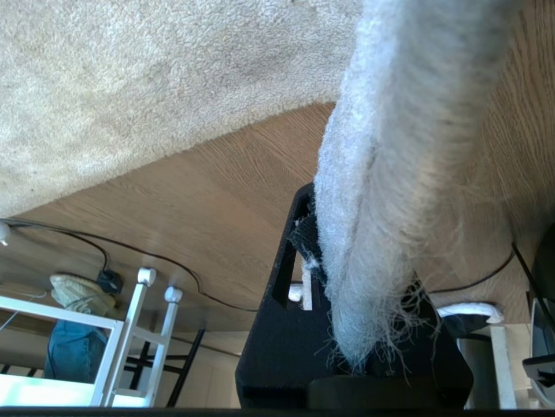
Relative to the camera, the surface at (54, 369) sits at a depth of 112 centimetres.
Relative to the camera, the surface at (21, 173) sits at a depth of 63 centimetres.
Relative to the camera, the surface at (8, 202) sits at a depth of 73 centimetres.
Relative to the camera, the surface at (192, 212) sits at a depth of 69 centimetres.
